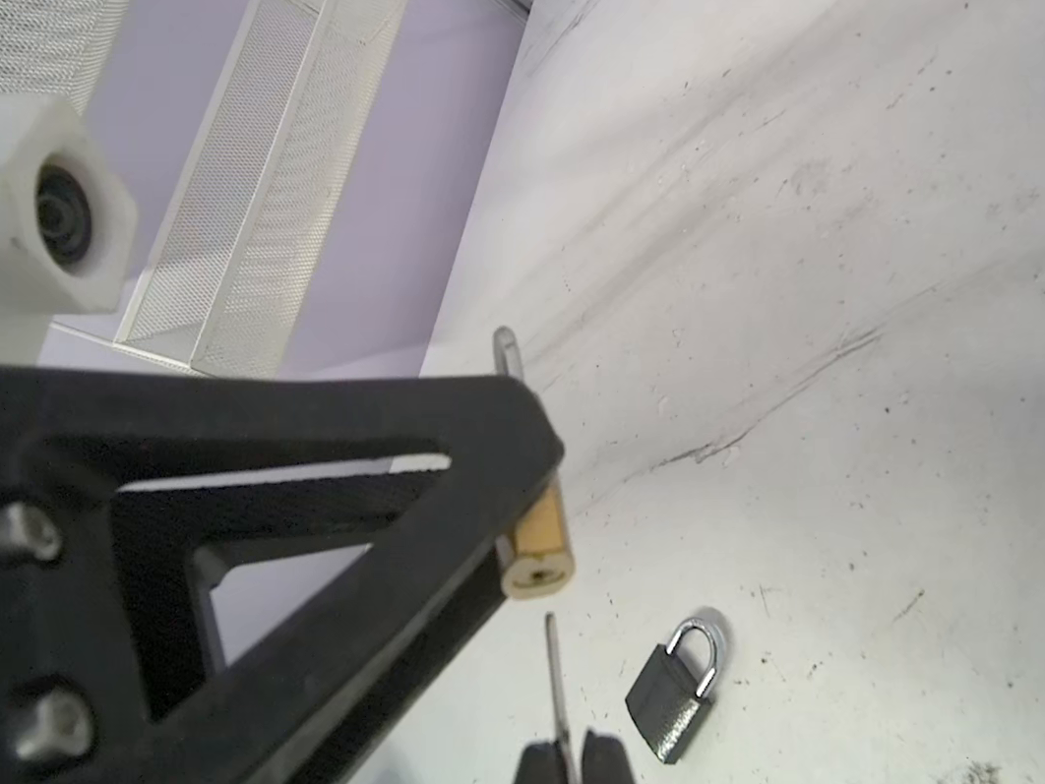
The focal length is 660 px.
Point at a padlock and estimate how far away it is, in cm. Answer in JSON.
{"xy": [667, 698], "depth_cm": 26.3}
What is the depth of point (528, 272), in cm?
50.5
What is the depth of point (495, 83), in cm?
71.6
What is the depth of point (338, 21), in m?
0.47
